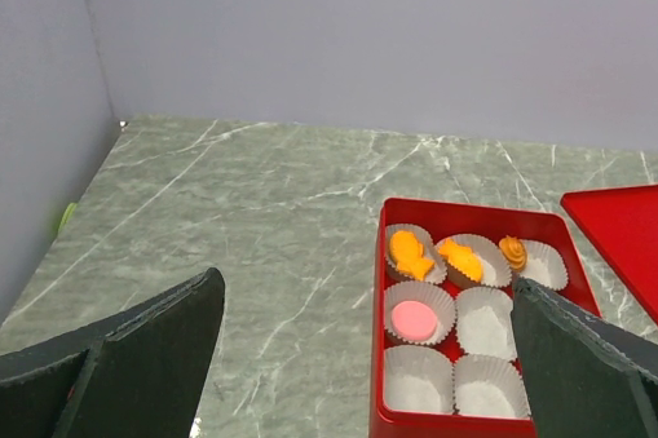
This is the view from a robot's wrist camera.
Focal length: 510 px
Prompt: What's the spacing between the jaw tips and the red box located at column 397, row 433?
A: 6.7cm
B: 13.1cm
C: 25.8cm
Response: C

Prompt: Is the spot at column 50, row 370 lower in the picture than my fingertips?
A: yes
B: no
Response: A

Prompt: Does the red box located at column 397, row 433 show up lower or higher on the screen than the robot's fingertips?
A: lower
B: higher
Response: A

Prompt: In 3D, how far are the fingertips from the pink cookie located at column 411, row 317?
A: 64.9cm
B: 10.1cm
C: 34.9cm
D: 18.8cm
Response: C

